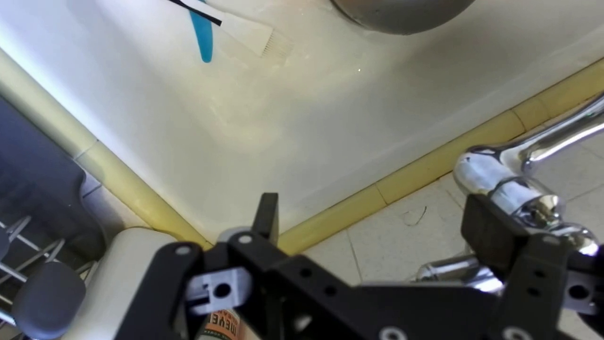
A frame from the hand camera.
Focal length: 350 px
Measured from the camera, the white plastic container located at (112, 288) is 27.7 cm away.
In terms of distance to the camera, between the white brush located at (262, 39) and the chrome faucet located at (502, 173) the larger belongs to the white brush.
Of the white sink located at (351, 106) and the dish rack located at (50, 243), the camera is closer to the dish rack.
